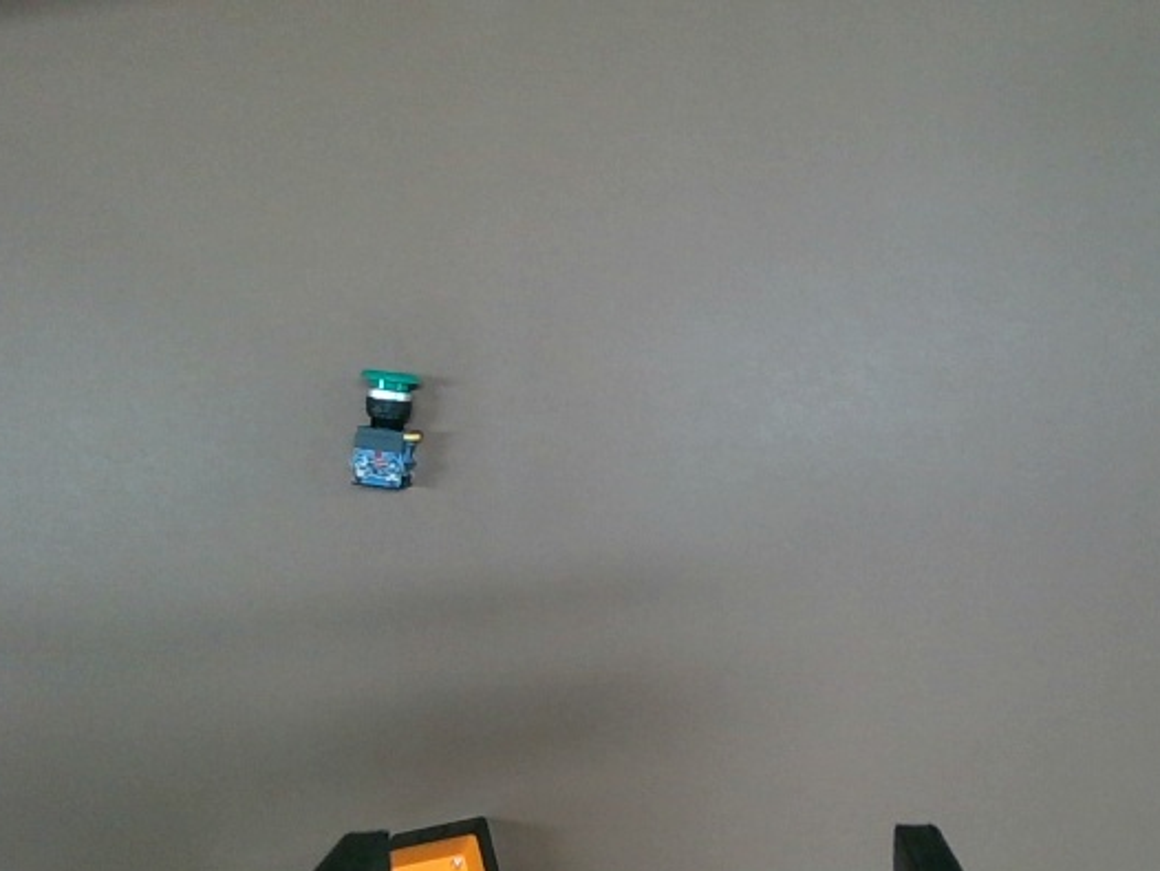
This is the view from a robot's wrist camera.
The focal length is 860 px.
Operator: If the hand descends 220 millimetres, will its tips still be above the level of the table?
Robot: Yes.
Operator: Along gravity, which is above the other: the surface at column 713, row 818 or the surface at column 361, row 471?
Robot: The surface at column 361, row 471.
